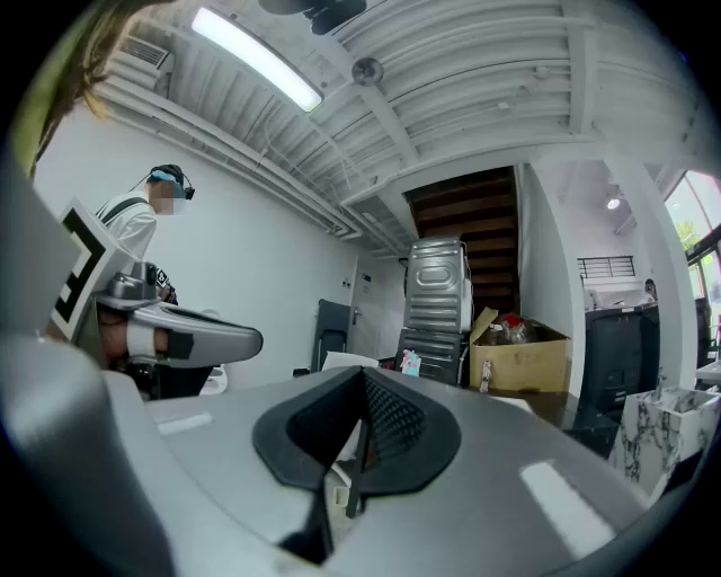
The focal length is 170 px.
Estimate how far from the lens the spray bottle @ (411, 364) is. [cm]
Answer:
67.1 centimetres
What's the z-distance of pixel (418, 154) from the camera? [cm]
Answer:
143.3 centimetres
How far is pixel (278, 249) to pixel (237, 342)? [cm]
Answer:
218.3 centimetres
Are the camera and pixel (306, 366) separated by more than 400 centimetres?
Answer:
No
